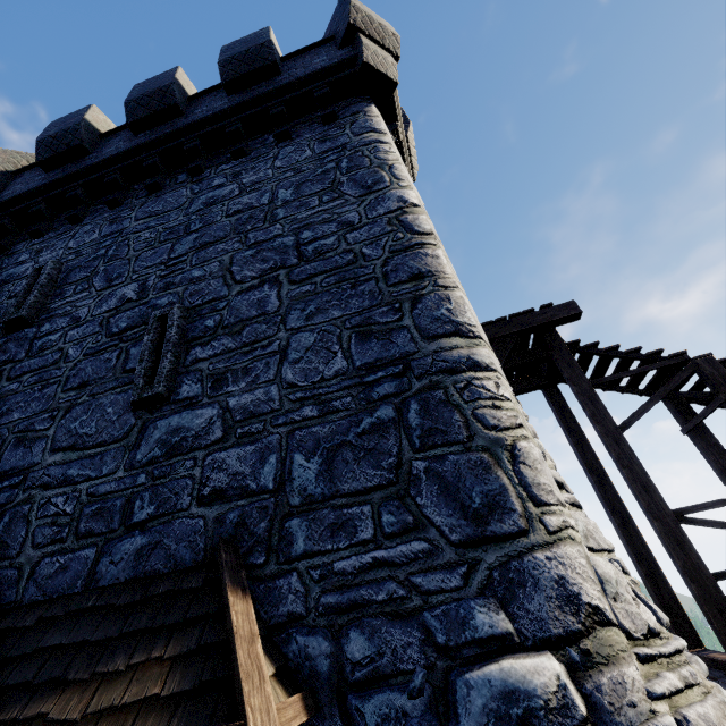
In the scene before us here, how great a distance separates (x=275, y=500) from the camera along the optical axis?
333 centimetres

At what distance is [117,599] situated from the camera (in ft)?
10.2

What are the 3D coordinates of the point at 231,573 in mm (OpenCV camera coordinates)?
(-1038, 1668, 2877)

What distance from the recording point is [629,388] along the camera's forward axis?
877cm

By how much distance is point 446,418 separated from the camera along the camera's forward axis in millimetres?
3311

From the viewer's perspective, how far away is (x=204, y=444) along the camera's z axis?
3.89 metres

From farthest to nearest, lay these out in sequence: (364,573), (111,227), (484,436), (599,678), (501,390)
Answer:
(111,227) → (501,390) → (484,436) → (364,573) → (599,678)

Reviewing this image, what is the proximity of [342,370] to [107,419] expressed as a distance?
306 centimetres

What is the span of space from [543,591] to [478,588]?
43 centimetres

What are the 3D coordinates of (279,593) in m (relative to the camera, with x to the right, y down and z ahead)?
(-0.67, 1.84, 2.90)

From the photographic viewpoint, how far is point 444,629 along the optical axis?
2.48 metres

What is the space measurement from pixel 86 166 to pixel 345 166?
650 centimetres

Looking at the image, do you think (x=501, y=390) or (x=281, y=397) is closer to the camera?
(x=501, y=390)

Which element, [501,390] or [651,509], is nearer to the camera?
[501,390]

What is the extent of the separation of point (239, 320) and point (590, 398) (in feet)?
22.5

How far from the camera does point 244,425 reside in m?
3.88

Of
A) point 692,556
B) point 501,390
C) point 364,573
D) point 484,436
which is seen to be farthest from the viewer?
point 692,556

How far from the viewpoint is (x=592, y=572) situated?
259 cm

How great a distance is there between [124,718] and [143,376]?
335 cm

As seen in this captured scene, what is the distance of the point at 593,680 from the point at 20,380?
7.45 m

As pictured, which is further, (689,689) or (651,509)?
(651,509)

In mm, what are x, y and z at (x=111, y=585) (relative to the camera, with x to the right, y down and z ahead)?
(-2281, 2023, 3295)

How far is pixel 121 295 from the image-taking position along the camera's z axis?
595cm
